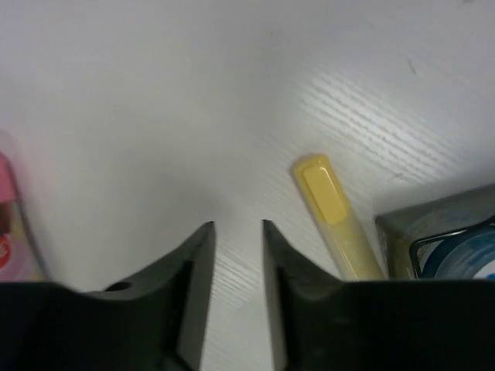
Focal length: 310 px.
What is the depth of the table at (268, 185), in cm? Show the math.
Physical size ≈ 32.1 cm
Opposite edges: (20, 185), (479, 185)
Size in pixels = 479 − 20 = 459 px
Distance = focal length × physical size / size in pixels = 310 × 32.1 / 459 = 21.7 cm
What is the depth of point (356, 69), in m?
0.196
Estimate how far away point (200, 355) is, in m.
0.098
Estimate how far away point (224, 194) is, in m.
0.212
